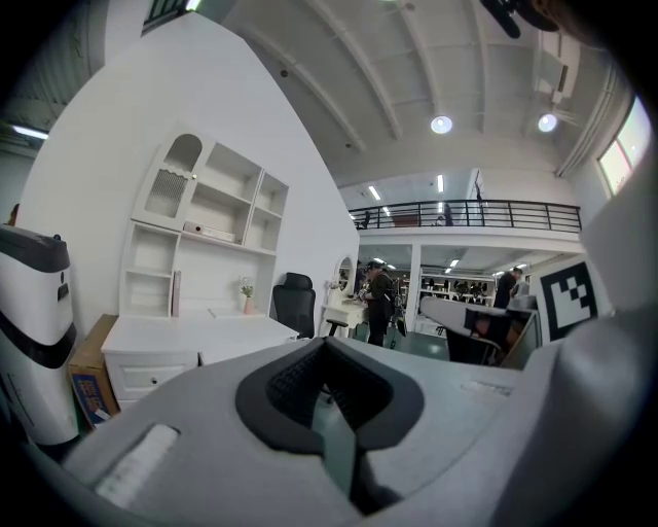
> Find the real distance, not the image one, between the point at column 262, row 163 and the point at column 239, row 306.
About 1.337 m.
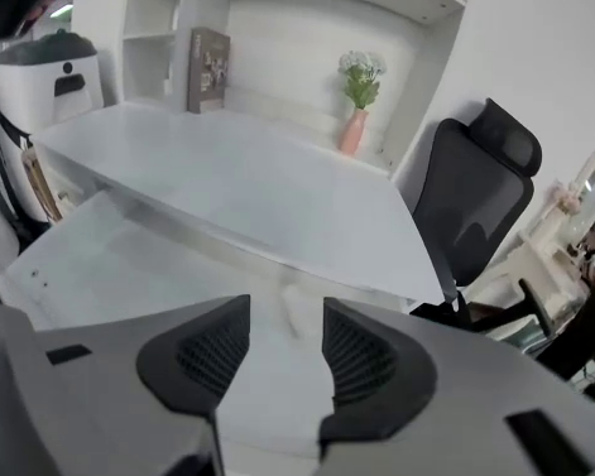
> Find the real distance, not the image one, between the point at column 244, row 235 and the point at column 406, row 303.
About 0.274 m.
